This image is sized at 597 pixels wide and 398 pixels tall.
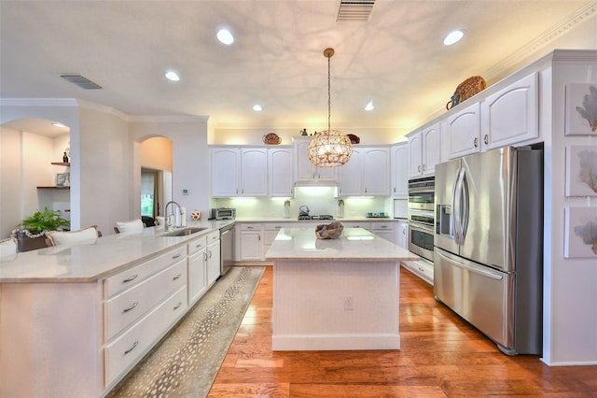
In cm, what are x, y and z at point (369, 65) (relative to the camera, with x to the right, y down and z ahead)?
(86, -160, 264)

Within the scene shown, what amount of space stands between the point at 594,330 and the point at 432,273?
1.50 meters

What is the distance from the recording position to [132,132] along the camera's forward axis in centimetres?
444

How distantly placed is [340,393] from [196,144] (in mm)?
4523

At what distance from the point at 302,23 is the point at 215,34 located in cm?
85

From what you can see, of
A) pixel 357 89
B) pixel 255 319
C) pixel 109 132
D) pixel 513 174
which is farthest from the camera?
pixel 109 132

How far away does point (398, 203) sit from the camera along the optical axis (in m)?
4.47

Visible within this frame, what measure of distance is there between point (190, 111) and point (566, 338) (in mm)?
5532

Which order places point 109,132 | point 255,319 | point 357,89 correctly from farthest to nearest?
point 109,132 → point 357,89 → point 255,319

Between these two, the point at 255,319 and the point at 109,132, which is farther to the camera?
the point at 109,132

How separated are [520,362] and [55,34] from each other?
515 centimetres

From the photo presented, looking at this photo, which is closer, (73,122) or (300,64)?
(300,64)

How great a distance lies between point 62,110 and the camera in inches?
143

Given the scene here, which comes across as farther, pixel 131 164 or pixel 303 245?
pixel 131 164

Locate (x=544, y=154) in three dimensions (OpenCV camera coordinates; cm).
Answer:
(200, -36, 179)

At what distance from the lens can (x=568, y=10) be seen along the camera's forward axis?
1878 millimetres

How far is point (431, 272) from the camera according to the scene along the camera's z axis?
3232mm

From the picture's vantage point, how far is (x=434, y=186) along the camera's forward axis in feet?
10.1

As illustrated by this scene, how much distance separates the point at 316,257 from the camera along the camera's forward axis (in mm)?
1722

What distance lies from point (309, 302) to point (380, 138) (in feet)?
13.9

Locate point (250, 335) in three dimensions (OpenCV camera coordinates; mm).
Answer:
(-473, 1345, 2156)

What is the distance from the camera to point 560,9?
6.12ft

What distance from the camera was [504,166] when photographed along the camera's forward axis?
1854 millimetres
